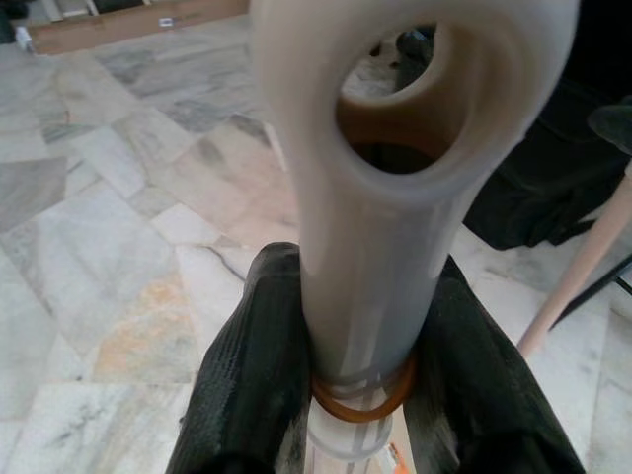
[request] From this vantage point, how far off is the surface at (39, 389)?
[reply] 838 mm.
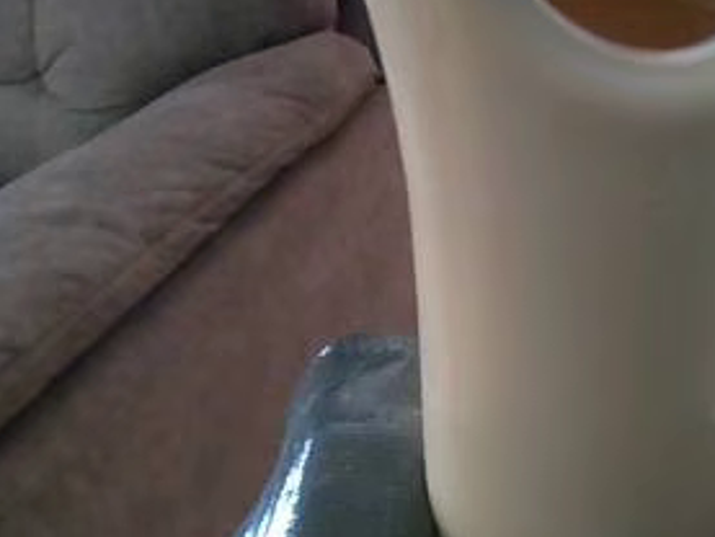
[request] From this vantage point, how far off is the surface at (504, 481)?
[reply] 59 mm.
